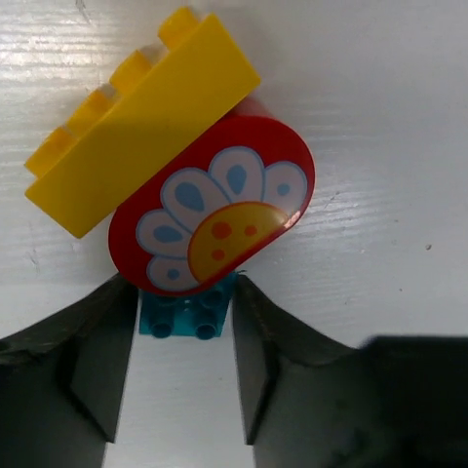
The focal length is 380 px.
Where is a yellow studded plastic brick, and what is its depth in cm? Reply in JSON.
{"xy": [114, 148], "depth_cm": 9.5}
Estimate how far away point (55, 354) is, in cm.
6.9
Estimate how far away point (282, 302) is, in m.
0.166
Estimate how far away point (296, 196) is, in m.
0.106
